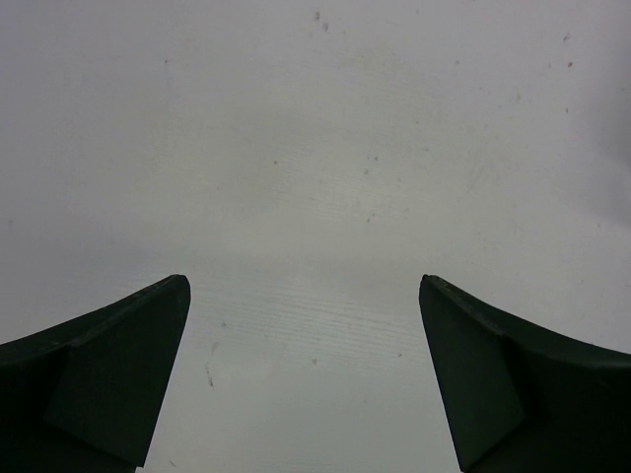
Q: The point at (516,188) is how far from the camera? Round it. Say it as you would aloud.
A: thirty-nine centimetres
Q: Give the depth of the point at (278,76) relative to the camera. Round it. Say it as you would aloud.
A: thirty-four centimetres
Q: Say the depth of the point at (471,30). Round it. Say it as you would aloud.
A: thirty-seven centimetres
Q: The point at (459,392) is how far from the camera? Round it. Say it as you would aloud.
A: eleven centimetres
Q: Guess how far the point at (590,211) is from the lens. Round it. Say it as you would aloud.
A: forty-one centimetres
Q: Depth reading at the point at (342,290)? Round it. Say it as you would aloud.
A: thirty-six centimetres
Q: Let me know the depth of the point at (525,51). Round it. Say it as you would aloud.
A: thirty-eight centimetres
